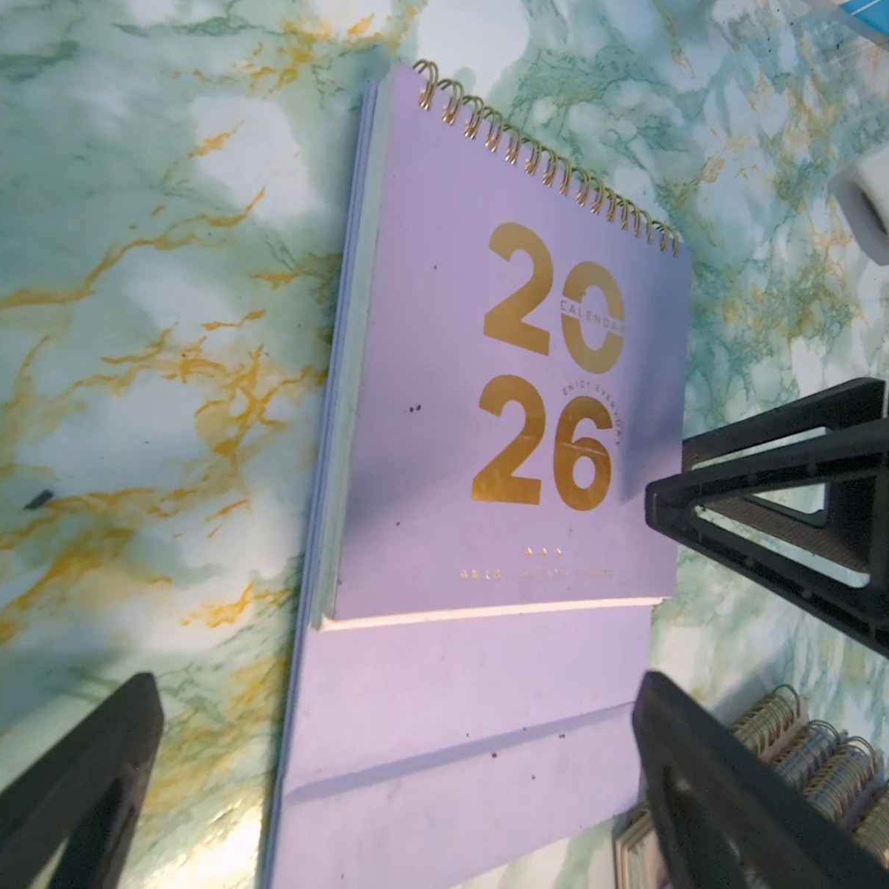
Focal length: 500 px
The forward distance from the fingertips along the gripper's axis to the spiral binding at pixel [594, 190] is 5.3 in.
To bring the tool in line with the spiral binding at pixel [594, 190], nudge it right.
